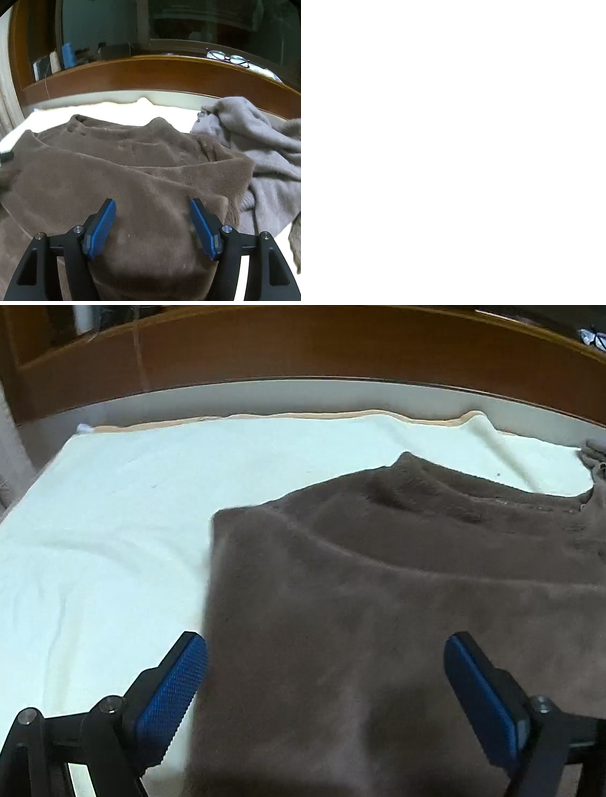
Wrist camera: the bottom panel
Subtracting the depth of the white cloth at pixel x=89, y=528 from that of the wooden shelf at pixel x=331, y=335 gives fifty-nine millimetres.
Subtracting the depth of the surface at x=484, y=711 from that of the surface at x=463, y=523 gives one hundred twenty millimetres.
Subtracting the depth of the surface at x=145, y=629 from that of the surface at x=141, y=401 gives two hundred seven millimetres.
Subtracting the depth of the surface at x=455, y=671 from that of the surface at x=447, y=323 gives one hundred seventy-five millimetres.
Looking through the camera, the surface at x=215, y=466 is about two hundred eighty-seven millimetres away.
